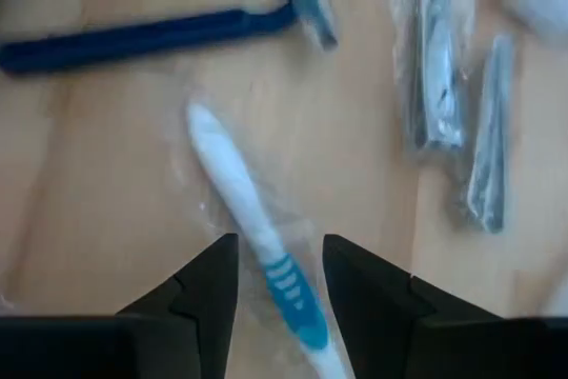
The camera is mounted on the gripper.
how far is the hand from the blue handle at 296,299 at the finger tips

1.6 cm

